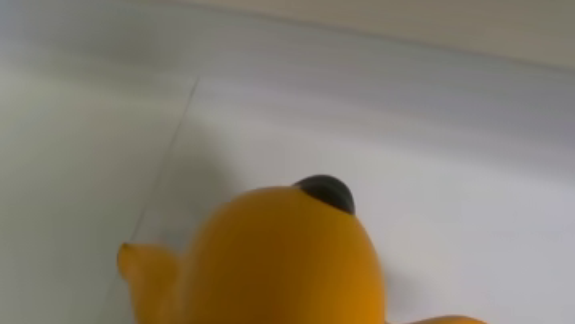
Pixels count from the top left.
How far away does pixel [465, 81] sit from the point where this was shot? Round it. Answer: Its depth is about 0.24 meters.
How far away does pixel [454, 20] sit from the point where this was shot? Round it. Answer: Its depth is about 0.24 meters.
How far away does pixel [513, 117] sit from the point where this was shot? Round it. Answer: Its depth is about 0.23 meters.
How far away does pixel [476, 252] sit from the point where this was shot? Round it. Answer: Its depth is about 0.20 meters.
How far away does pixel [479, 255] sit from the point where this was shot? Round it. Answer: Its depth is about 0.20 meters.
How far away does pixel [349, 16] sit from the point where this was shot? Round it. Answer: Its depth is about 0.25 meters.
